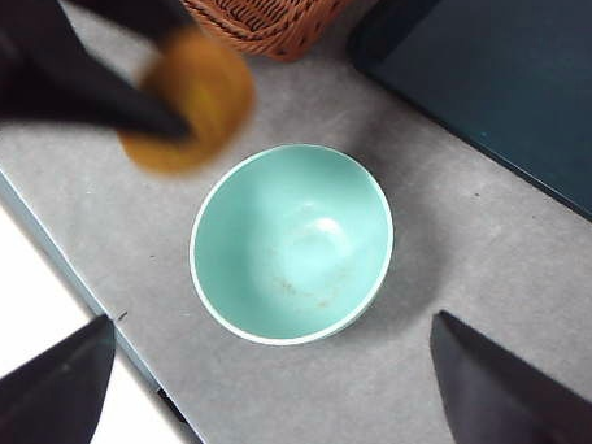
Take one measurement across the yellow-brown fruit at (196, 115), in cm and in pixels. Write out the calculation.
Actual span ≈ 4.1 cm
Opposite edges: (144, 77), (230, 140)
Span in the image = sqrt((230 - 144)^2 + (140 - 77)^2) = 107 px
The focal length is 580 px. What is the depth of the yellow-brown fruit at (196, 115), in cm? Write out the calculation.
Distance from the camera = focal length * actual span / span in the image = 580 * 4.1 / 107 = 22.2 cm
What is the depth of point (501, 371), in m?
0.09
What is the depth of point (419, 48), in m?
0.42
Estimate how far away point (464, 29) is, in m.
0.41
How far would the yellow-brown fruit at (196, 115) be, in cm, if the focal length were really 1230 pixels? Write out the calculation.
Distance from the camera = focal length * actual span / span in the image = 1230 * 4.1 / 107 = 47.1 cm
